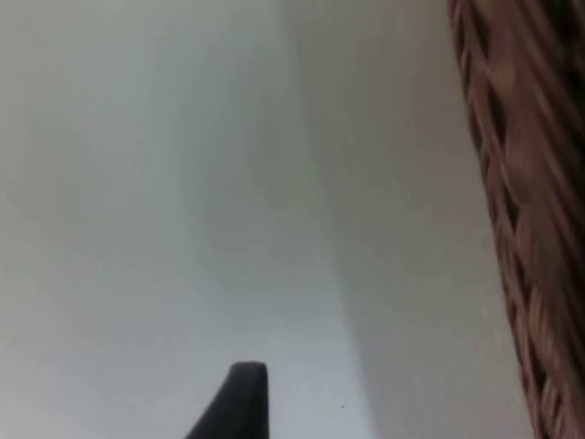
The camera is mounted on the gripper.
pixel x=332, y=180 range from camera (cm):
19
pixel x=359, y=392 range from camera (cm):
19
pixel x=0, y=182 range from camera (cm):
17
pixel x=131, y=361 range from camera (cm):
18
